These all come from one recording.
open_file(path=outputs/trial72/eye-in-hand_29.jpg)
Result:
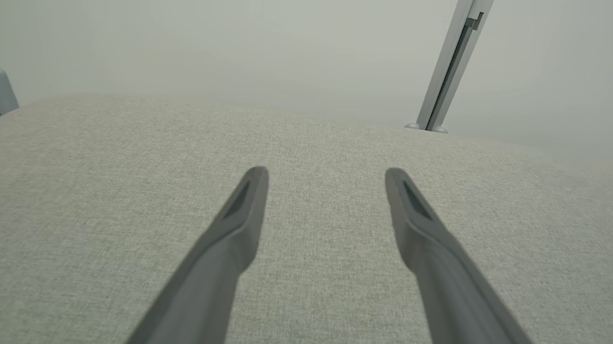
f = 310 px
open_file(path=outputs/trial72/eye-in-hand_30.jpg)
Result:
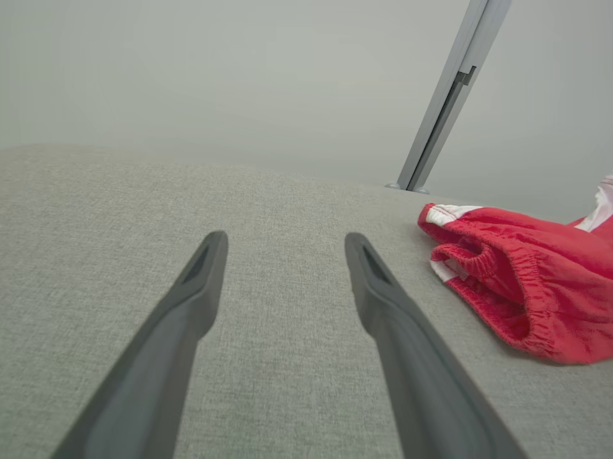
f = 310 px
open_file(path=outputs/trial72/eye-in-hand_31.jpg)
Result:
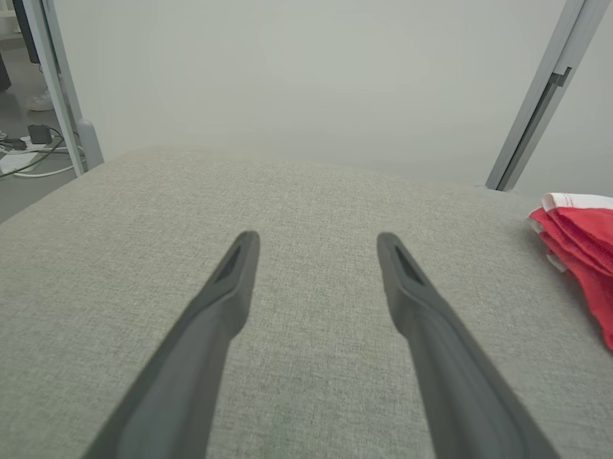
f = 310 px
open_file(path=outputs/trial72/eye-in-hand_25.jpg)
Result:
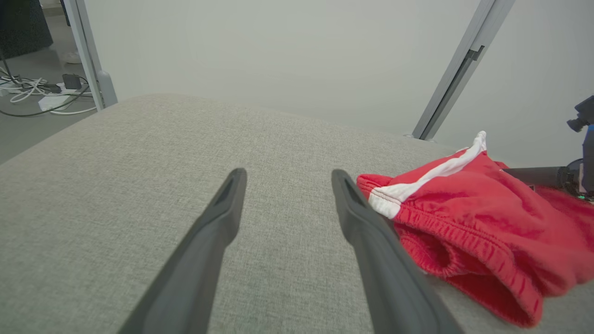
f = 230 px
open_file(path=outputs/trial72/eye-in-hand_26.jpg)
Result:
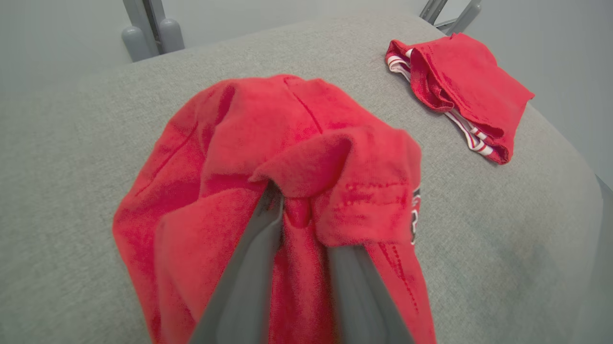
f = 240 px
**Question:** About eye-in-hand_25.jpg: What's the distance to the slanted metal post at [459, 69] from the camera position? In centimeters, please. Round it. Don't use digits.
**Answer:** fifty-seven centimetres

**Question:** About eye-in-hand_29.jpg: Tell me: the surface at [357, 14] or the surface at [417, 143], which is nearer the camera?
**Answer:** the surface at [417, 143]

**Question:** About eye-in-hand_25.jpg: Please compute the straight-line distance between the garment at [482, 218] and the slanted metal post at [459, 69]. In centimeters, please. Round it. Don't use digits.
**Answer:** fifty-eight centimetres

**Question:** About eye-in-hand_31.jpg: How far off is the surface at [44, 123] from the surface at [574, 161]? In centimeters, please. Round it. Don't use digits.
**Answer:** one hundred eighty-three centimetres

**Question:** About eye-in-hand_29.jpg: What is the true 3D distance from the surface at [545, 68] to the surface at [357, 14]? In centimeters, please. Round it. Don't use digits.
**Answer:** forty-three centimetres

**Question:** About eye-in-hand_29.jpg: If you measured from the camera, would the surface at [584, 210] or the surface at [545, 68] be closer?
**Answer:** the surface at [584, 210]

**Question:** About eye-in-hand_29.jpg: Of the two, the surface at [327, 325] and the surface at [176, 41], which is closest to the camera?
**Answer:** the surface at [327, 325]

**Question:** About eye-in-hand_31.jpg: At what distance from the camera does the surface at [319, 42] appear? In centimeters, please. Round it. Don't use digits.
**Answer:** fifty-nine centimetres

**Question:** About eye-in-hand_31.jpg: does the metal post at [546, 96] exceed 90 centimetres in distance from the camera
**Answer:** no

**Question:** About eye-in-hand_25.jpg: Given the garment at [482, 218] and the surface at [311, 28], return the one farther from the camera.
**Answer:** the surface at [311, 28]

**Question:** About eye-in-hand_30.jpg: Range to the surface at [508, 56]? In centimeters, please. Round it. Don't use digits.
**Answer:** fifty-seven centimetres

